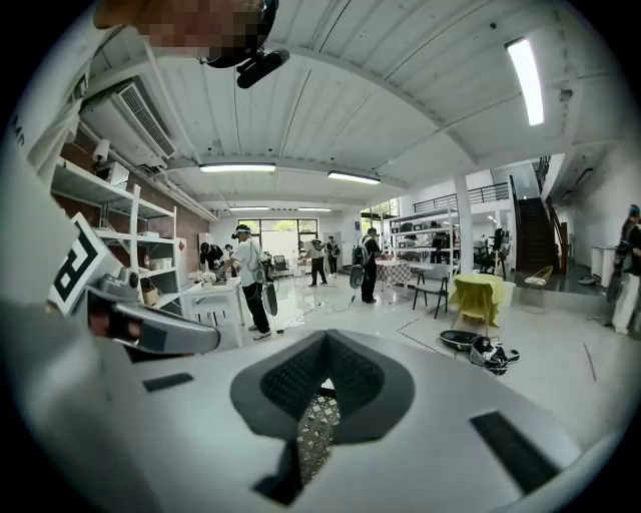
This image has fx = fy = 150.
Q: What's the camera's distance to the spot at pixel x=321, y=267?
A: Looks like 4.44 m.
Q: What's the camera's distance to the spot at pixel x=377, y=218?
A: Looks like 5.47 m.
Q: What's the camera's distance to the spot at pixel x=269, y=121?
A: Looks like 1.57 m.
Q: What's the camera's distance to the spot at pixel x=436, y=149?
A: Looks like 2.11 m.
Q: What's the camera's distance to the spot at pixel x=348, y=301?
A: Looks like 3.11 m.
